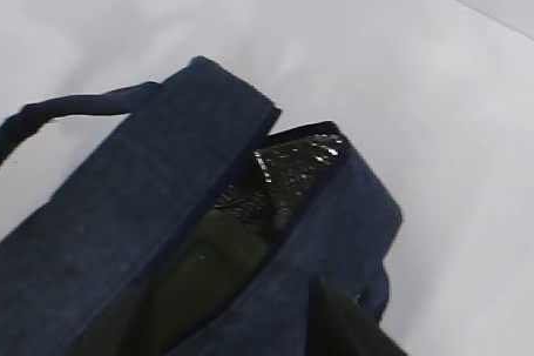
Question for the scene: gripper goes 0.06 meters ahead in its facing direction — is the bag at (94, 273) still beyond it? Yes or no?
yes

Is the bag at (94, 273) leftwards compared to the claw? Yes or no?
yes

